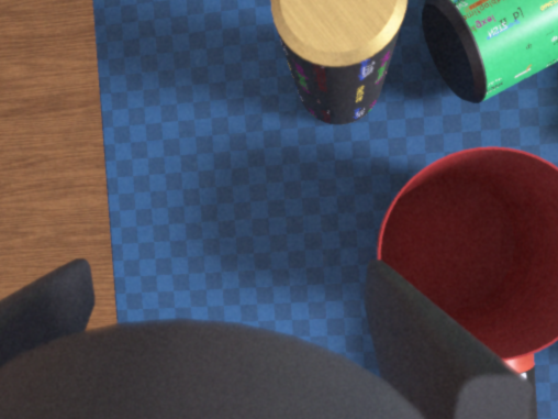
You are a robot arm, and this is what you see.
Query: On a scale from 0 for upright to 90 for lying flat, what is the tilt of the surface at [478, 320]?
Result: 4°
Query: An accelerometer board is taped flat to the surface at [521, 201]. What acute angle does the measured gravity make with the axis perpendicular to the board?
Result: 86°
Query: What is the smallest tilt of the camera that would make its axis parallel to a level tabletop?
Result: 83°
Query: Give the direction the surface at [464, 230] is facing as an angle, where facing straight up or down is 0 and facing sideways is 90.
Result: 0°
